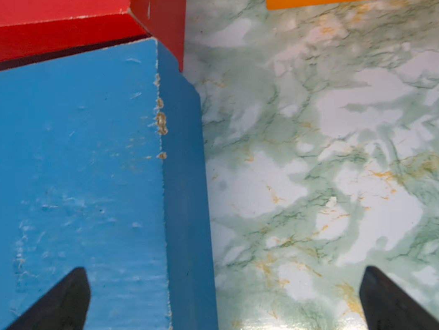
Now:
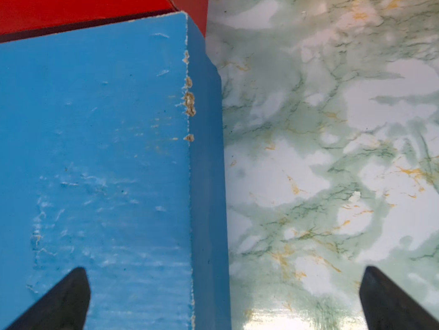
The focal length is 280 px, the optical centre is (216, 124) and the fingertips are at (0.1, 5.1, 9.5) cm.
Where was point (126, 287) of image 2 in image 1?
[106, 303]
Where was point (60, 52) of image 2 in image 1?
[38, 81]
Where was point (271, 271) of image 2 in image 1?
[256, 280]
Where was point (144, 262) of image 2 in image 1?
[122, 278]
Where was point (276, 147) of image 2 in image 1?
[255, 158]
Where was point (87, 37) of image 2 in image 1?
[64, 66]
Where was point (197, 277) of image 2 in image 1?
[174, 289]
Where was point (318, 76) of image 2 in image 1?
[291, 88]
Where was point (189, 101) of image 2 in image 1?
[161, 121]
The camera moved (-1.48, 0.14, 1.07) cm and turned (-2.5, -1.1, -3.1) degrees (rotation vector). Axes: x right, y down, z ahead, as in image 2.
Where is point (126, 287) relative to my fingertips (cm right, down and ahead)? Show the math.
In image 1: (106, 303)
Lens distortion: small
Without the rotation = (106, 303) rotated by (2.5, 1.1, 3.1) degrees = (106, 279)
Parallax in x = 106 - 126 = -20 px
Pixels from centre = 106 - 216 = -110 px
Depth = (focal length * move right - pixels from centre * move ahead) / parallax = (280 * (-1.48) - (-110) * 1.07) / (-20) = (-414.4 - (-117.7)) / (-20) = -296.7 / (-20) = 14.8 cm
Right of the camera ≈ -4.8 cm
Down from the camera ≈ 8.1 cm
Offset = (right, down, depth) - fingertips = (-4.8, 8.1, 14.8) - (0.1, 5.1, 9.5) = (-4.9, 3.0, 5.3) cm
Would the fingertips close on that exact spot? no
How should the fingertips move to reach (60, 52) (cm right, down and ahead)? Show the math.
In image 1: (38, 81)
Lens distortion: small
Without the rotation = (38, 81) rotated by (2.5, 1.1, 3.1) degrees = (47, 60)
Parallax in x = 47 - 60 = -13 px
Pixels from centre = 47 - 216 = -169 px
Depth = (focal length * move right - pixels from centre * move ahead) / parallax = (280 * (-1.48) - (-169) * 1.07) / (-13) = (-414.4 - (-180.83)) / (-13) = -233.57 / (-13) = 18.0 cm
Right of the camera ≈ -10.1 cm
Down from the camera ≈ -4.3 cm
Offset = (right, down, depth) - fingertips = (-10.1, -4.3, 18.0) - (0.1, 5.1, 9.5) = (-10.2, -9.4, 8.5) cm
Would the fingertips close on that exact spot? no
